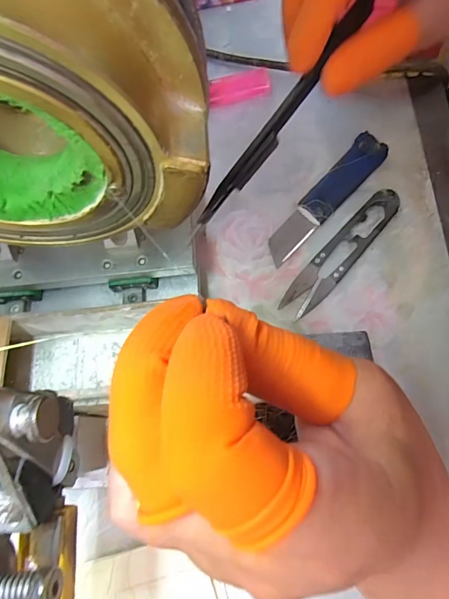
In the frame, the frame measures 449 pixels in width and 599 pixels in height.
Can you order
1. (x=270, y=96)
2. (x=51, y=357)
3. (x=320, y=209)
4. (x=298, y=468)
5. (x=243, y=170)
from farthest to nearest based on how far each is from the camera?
(x=270, y=96) > (x=320, y=209) > (x=51, y=357) > (x=243, y=170) > (x=298, y=468)

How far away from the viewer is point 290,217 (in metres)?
0.258

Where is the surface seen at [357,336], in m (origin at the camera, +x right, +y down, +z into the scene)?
(0.078, 0.022, 0.228)

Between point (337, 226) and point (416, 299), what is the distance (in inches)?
2.65

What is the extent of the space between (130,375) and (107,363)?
14.7 centimetres

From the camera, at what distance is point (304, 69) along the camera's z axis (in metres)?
0.179

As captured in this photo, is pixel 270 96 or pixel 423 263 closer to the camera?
pixel 423 263

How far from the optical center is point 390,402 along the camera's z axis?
3.98 inches

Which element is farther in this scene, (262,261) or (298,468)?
(262,261)

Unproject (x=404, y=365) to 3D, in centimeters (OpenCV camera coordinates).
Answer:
(10.4, 3.8, 22.2)

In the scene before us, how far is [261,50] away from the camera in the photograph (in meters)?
0.316

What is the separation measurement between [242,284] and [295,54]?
0.127 metres

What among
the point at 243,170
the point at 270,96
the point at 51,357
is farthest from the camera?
the point at 270,96

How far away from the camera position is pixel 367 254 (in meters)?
0.248

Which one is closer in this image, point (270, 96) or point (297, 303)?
point (297, 303)

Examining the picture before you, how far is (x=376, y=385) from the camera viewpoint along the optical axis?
0.334 feet

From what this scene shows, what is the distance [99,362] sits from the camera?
221mm

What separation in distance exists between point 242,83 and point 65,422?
269 mm

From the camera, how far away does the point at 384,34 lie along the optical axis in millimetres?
173

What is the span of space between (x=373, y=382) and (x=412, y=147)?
22.6 cm

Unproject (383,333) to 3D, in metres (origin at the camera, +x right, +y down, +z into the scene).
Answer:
(0.095, 0.021, 0.231)

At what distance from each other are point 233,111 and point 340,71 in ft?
0.433

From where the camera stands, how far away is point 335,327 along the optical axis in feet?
0.770
